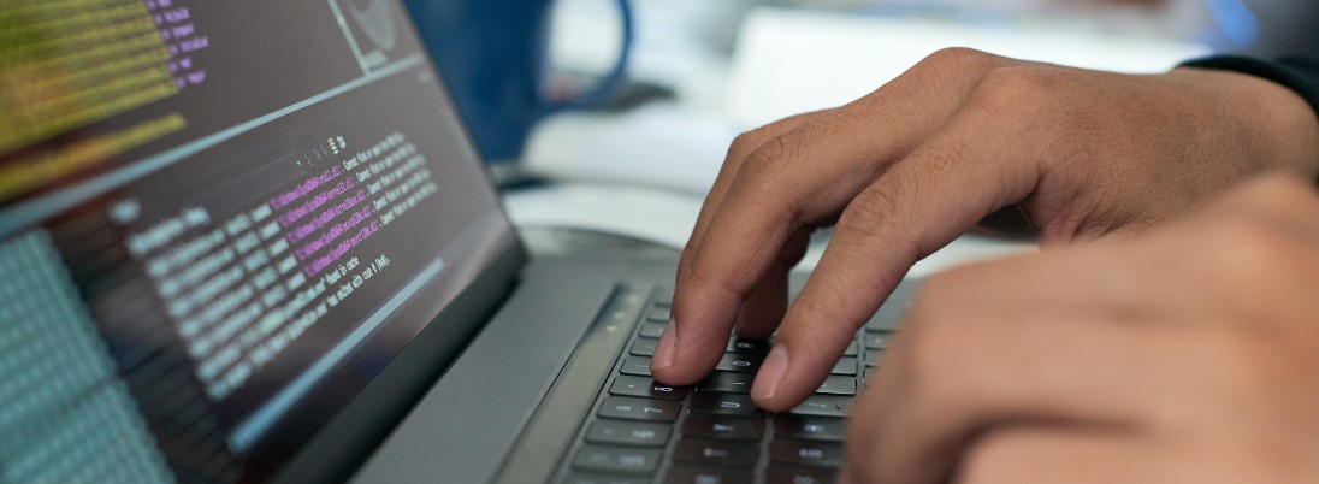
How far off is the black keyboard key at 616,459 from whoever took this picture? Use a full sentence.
The depth at the black keyboard key at 616,459 is 26.0 cm.
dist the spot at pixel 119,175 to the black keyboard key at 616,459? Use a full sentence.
From the spot at pixel 119,175 to the black keyboard key at 616,459 it is 10.2 cm.
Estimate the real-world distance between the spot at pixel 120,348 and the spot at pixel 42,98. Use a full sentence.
Between the spot at pixel 120,348 and the spot at pixel 42,98, the distance is 4.4 cm.
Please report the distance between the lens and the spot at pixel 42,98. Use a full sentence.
From where the picture was taken, the spot at pixel 42,98 is about 23.2 cm away.
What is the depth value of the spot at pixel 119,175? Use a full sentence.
In this image, the depth of the spot at pixel 119,175 is roughly 23.9 cm.
